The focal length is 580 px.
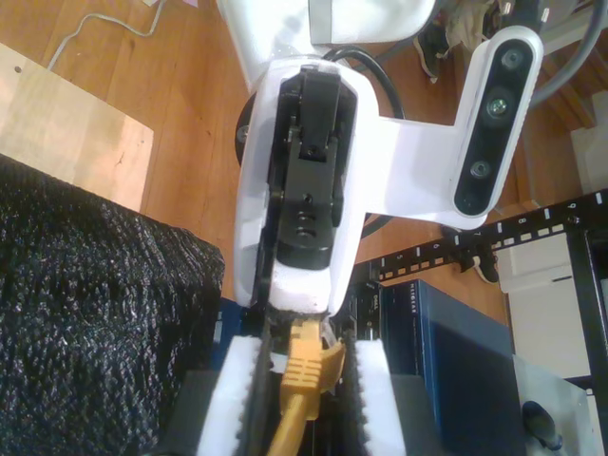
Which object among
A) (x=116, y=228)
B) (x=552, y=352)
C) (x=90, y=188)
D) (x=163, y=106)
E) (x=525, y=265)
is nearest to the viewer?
(x=116, y=228)

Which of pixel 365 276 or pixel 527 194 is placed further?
pixel 527 194

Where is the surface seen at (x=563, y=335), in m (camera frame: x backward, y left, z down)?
(-3.414, -1.479, 0.642)

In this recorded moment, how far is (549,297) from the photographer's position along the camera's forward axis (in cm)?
362.0

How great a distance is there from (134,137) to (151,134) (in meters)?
0.027

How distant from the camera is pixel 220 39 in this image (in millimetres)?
2255

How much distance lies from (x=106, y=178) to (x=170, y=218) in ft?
3.649

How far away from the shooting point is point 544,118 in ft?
13.916

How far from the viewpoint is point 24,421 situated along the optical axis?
482 mm

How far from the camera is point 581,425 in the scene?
1043 millimetres

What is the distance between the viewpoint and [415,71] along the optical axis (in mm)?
3719

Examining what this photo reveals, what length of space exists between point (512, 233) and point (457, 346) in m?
0.137

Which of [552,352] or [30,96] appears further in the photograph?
[552,352]

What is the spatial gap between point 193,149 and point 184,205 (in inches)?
8.52

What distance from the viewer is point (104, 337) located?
1.822 ft

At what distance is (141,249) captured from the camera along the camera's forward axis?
0.609 meters

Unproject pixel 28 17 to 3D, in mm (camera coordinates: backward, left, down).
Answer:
(-1648, 799, -591)

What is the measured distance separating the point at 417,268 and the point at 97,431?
0.352 metres

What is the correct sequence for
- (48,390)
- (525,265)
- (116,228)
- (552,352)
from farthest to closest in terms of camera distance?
(525,265), (552,352), (116,228), (48,390)

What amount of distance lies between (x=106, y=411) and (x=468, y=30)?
3709 millimetres

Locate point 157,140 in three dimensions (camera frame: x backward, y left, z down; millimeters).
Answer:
(-1850, 490, -274)

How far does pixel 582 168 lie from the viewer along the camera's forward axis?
14.152 feet

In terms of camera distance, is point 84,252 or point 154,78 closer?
point 84,252
